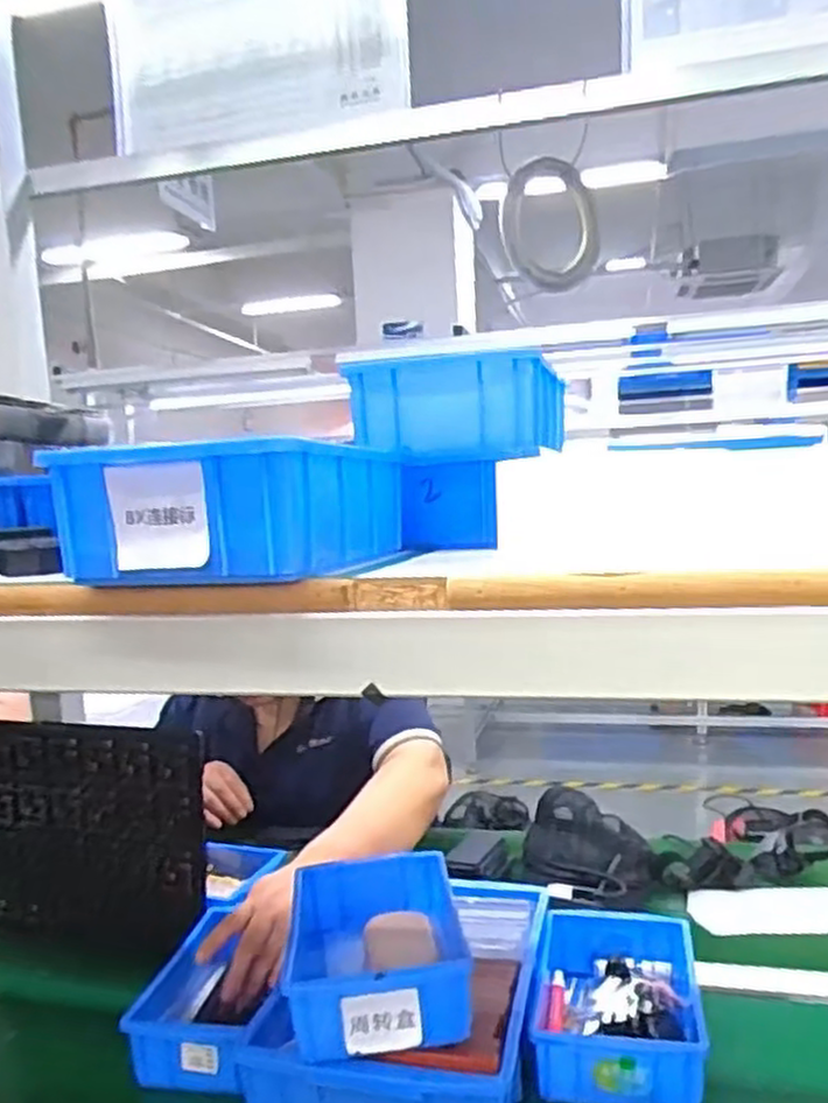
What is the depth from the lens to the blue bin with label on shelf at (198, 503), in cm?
46.8
